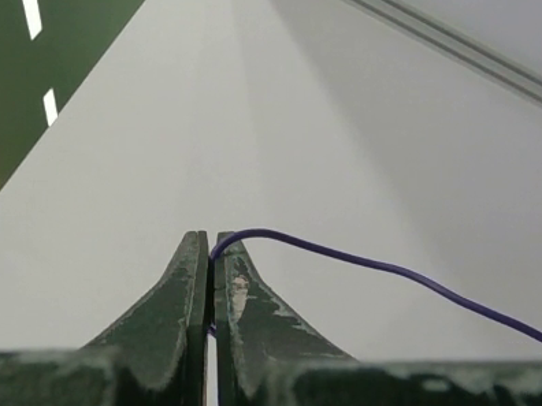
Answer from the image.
In terms of distance from the camera, by what margin does the point at (215, 142) exceed the point at (293, 349)? A rough figure will do. Tell me briefly. Roughly 70 cm.
Find the depth of the point at (204, 151). A rough figure will do. Tell me briefly. 77 cm from the camera.
Camera-wise, the point at (69, 339) or the point at (156, 152), which is closer? Tell me briefly. Looks like the point at (69, 339).
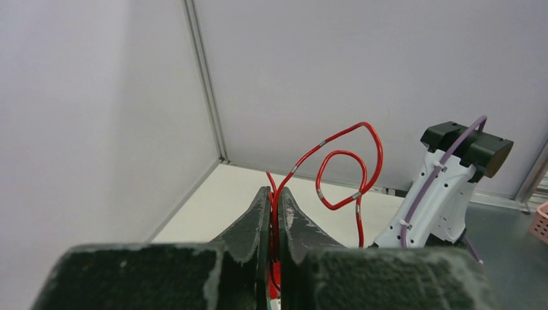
In terms of distance from the camera, by what margin does the point at (213, 77) exceed the point at (530, 281)? A rough figure will do. Tell me briefly. Roughly 34 cm.
Find the depth of the point at (278, 65). A rough figure will do. Tell me briefly. 87 cm from the camera.
Camera-wise, the point at (330, 234) or the point at (199, 110), which is closer? Tell me briefly. Looks like the point at (330, 234).
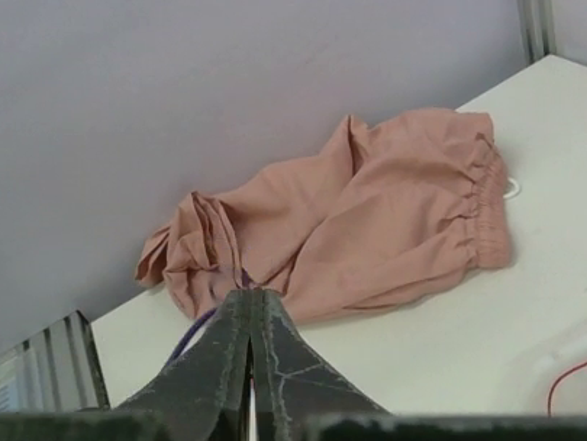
Find the depth of the point at (380, 12). A rough figure will do. Tell me briefly. 78 cm from the camera.
Camera-wise, the point at (163, 248) or the point at (239, 311), which is closer? Tell me briefly. Looks like the point at (239, 311).
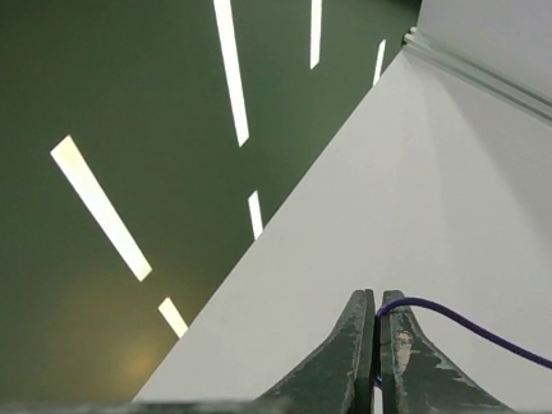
Find the depth of the point at (455, 344). A rough figure will do. Tell me briefly. 70 cm from the camera.
Camera-wise, the point at (31, 293) or the point at (447, 290), which is closer? Tell me briefly. Looks like the point at (447, 290).
